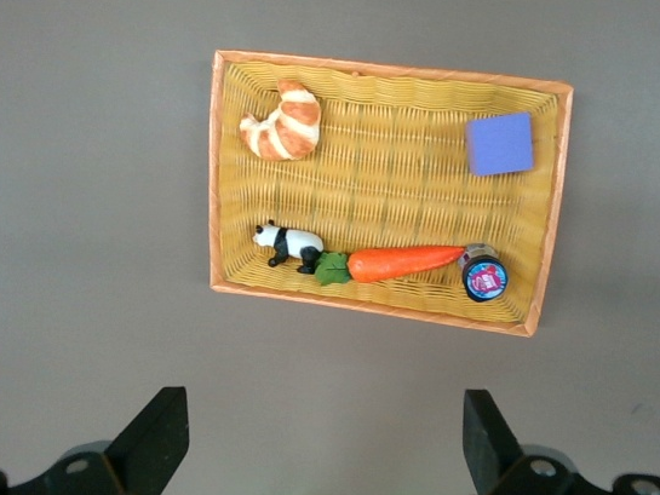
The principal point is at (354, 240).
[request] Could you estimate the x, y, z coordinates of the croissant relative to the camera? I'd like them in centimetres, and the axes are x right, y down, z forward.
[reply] (-8.1, -11.9, 54.4)
